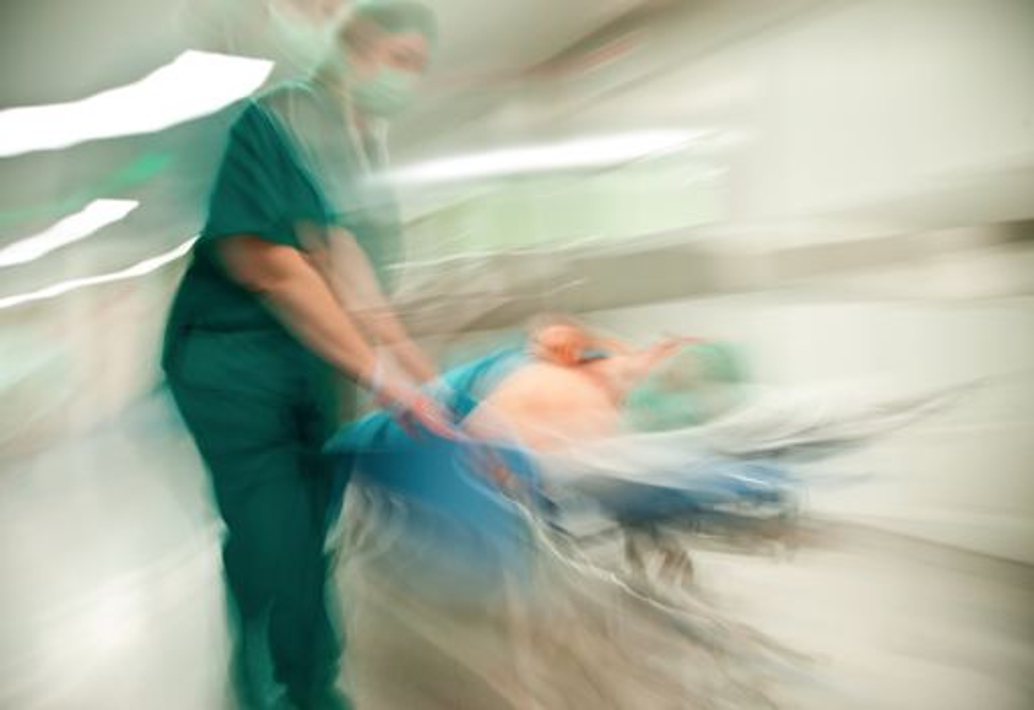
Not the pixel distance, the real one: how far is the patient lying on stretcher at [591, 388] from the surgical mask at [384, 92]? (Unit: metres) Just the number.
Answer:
0.824
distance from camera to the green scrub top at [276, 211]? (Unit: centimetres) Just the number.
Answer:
237.9
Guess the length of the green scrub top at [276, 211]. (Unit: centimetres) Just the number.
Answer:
69.7
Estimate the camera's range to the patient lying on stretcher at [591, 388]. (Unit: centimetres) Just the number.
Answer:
235.9
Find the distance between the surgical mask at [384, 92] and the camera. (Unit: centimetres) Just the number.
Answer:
244.5
